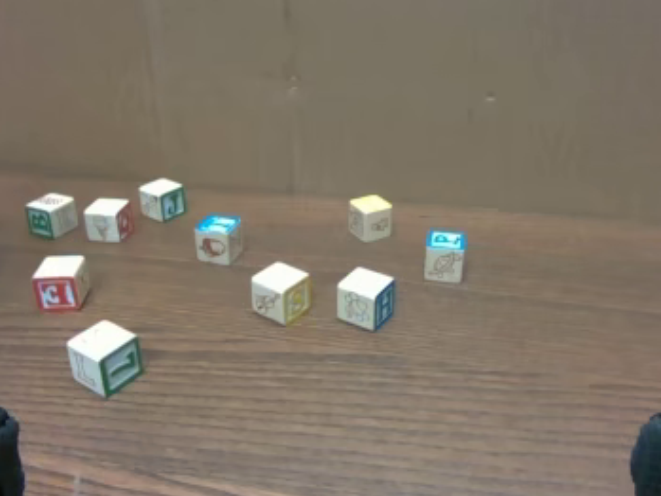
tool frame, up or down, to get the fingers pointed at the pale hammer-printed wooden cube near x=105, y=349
down
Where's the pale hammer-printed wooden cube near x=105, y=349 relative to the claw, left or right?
left
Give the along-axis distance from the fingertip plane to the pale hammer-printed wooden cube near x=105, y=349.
22.7 centimeters
